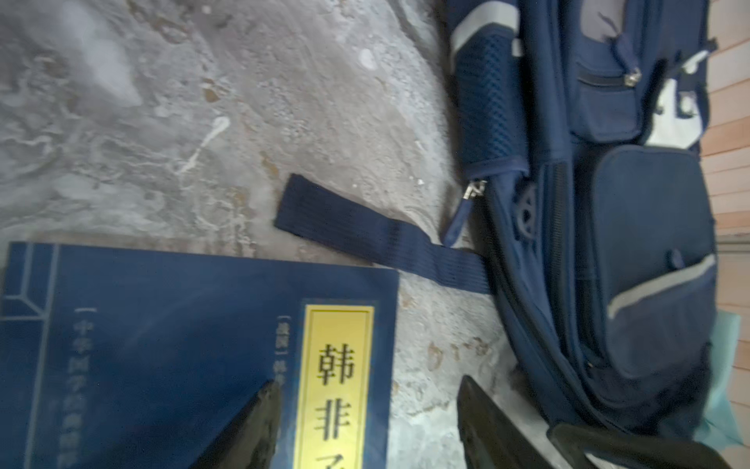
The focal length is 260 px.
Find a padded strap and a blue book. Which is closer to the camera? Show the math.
Padded strap: at (316, 215), depth ≈ 12.7 cm
Blue book: at (144, 341), depth ≈ 9.2 cm
Comparison: 9.2 < 12.7
Closer to the camera: blue book
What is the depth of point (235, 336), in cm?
10.5
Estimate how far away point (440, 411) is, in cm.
16.5
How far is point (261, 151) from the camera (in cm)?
11.7
